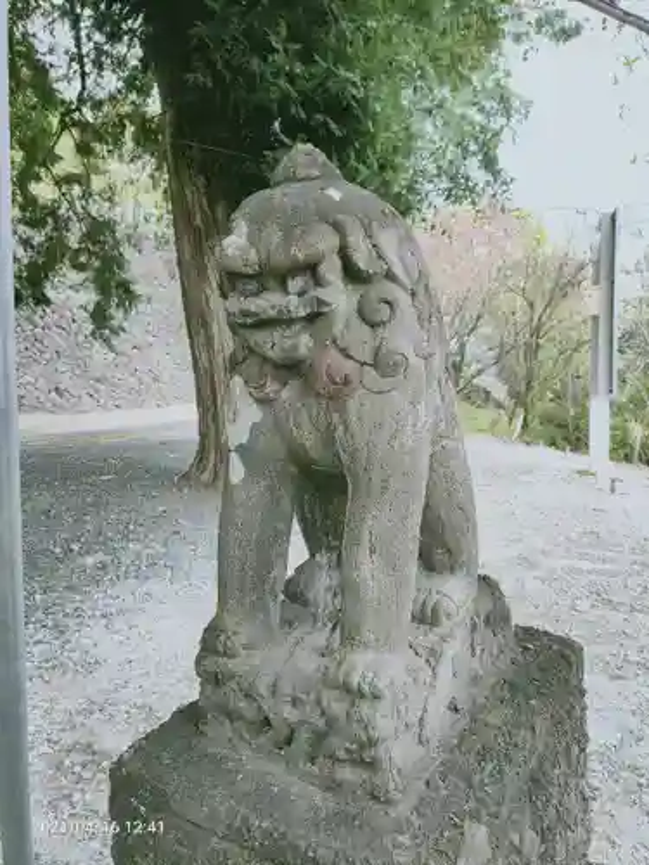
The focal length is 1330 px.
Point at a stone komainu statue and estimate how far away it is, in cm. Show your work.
Position in the image: (333, 462)
Opposite edges: (317, 151), (343, 748)
Span in pixels = sqrt((343 - 317)^2 + (748 - 151)^2) = 598 px
Real span: about 80.0 cm
Depth = focal length * real span / span in pixels = 1330 * 80.0 / 598 = 177.9 cm
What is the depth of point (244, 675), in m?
1.838
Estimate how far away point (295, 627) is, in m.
1.967
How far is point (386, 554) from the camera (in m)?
1.767
